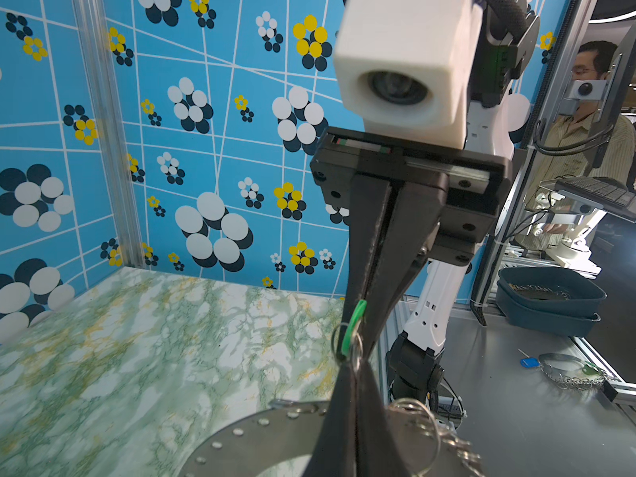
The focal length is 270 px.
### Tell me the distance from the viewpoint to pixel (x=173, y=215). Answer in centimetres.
80.8

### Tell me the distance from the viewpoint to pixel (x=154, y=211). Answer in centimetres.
81.0

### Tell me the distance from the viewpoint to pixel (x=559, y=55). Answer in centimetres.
49.9

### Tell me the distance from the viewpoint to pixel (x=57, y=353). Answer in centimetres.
56.6

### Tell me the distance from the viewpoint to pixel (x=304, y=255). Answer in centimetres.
80.1

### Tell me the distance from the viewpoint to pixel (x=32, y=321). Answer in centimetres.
63.1

